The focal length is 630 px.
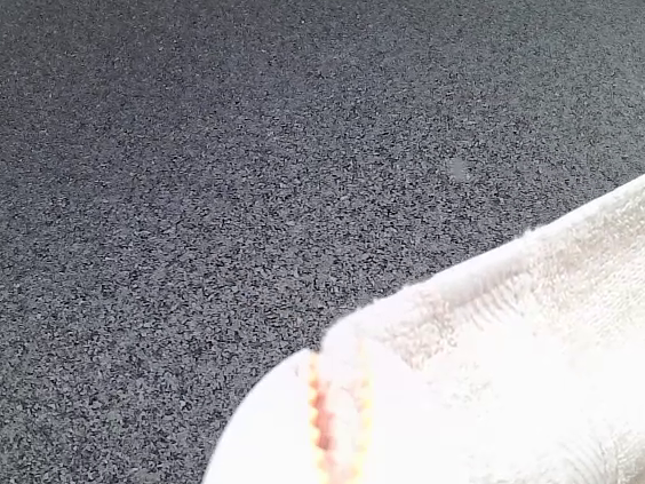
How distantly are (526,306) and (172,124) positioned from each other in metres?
0.182

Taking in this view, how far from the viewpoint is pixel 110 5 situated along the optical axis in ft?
1.139

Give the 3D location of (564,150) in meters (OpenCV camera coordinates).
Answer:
(0.126, -0.049, 0.307)

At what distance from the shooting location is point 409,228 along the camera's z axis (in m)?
0.268

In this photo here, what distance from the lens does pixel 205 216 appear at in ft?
0.861

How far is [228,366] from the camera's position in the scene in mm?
226

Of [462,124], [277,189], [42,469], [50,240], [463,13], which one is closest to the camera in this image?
[42,469]

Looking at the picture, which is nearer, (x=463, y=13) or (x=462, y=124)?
(x=462, y=124)

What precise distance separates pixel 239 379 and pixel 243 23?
0.695ft

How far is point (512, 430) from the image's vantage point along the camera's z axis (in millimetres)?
191

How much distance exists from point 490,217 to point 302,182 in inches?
3.36

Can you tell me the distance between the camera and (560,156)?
30.4 centimetres

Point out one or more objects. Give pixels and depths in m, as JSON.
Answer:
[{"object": "towel", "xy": [565, 335], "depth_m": 0.214}]

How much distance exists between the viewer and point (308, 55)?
328mm

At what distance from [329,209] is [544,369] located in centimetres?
11.4

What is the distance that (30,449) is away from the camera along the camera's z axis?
0.198m

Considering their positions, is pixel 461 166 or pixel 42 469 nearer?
pixel 42 469

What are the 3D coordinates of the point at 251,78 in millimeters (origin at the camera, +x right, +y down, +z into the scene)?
(-37, -84, 314)
